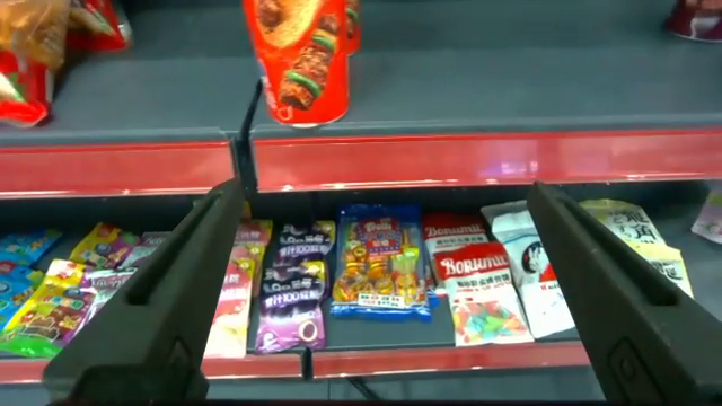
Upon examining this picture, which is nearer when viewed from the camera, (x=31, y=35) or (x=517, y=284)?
(x=31, y=35)

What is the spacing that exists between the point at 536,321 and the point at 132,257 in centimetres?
71.0

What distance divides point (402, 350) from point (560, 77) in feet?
1.393

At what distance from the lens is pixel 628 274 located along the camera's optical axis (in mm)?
86

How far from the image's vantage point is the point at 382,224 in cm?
67.8

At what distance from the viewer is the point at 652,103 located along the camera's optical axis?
0.967 feet

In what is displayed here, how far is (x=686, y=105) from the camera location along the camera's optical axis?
291 millimetres

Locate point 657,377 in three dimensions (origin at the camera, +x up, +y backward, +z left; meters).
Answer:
(-0.031, -0.070, -0.056)

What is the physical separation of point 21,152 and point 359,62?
0.935ft

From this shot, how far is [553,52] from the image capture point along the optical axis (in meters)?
0.367

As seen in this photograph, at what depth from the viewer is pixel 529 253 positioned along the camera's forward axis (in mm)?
623

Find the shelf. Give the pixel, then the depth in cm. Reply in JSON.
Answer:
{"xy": [474, 158], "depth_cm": 27.4}

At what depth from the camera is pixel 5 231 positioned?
0.734 m

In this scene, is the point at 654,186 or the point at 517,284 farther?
the point at 654,186

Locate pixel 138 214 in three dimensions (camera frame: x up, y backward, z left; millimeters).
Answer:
(-6, -754, 462)

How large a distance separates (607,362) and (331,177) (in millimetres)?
216

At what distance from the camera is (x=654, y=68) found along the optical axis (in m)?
0.340
